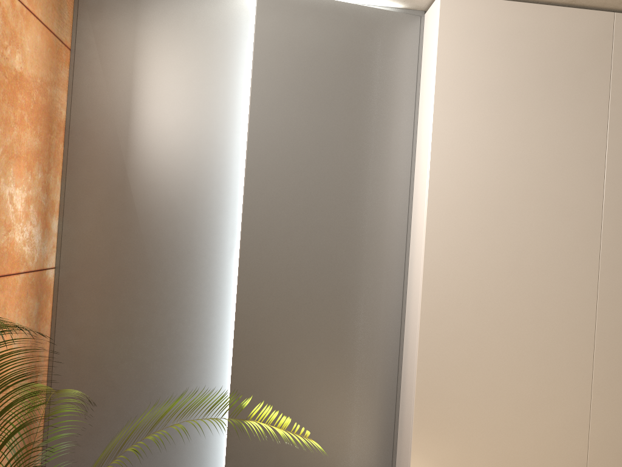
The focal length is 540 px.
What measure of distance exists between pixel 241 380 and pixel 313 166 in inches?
39.1

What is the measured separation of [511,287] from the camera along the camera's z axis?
2352 mm

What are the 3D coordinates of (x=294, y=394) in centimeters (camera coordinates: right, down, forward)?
(-7, 72, 240)

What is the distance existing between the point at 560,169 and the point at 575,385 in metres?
0.96

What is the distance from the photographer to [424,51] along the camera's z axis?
251 cm

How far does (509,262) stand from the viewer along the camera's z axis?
2351 millimetres

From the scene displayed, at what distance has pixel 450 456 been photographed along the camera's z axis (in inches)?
91.5

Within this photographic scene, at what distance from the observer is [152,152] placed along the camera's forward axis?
2430 millimetres

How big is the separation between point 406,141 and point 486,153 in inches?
14.9

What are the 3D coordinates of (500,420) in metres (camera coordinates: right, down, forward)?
(0.83, 0.81, 2.34)

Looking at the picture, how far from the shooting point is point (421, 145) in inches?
97.0

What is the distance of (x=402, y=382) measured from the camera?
8.24 feet

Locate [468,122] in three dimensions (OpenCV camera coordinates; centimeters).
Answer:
(68, -48, 234)

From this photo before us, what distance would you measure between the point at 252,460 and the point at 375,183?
4.41 ft

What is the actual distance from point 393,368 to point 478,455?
1.68ft

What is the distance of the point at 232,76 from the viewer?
97.0 inches

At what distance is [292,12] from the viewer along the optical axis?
238 centimetres

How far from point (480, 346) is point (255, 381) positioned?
3.25 feet
